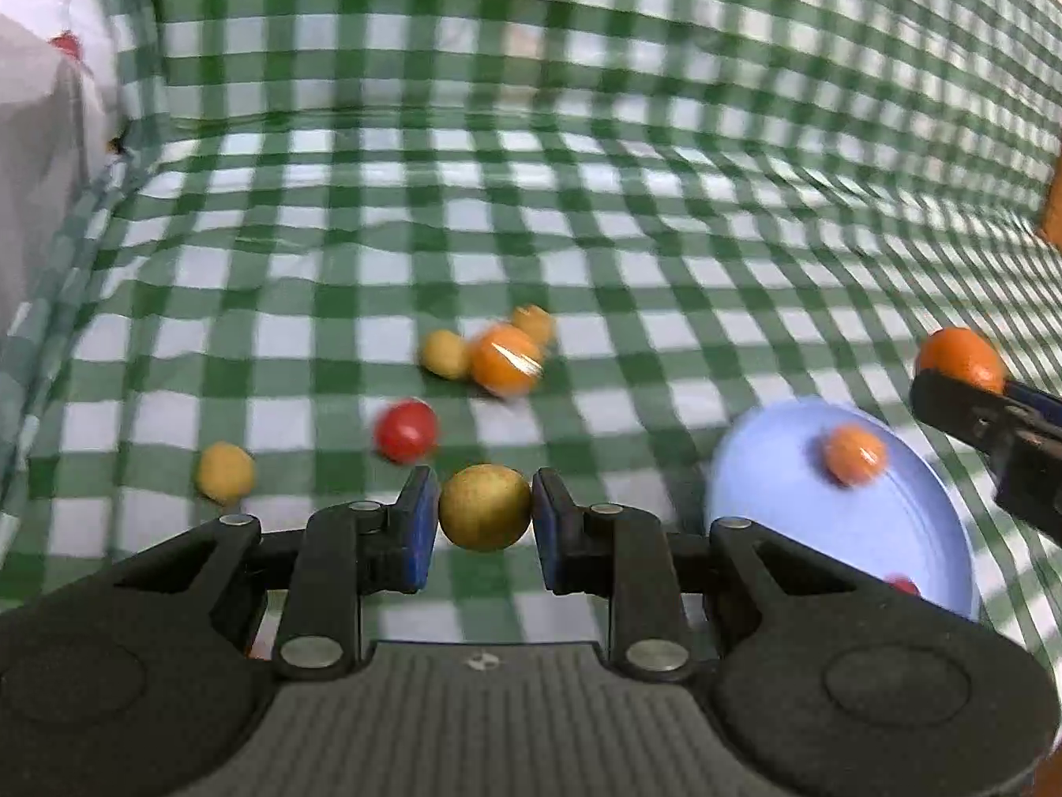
Now determine: the red tomato at (405, 437) or the small round tan fruit at (484, 505), which is farther from the camera?
1: the red tomato
2: the small round tan fruit
1: the red tomato
For a 2 cm opening, is the red tomato at (405, 437) narrow enough?
1: Yes
2: No
2: No
Before the grasp: does the yellow fruit at (444, 355) fit within a 1 cm grip aperture?
1: Yes
2: No
2: No
The orange fruit at (505, 362) — how wide is it in reality?
1: 0.9 cm
2: 1.9 cm
3: 0.4 cm
4: 4.0 cm
4: 4.0 cm
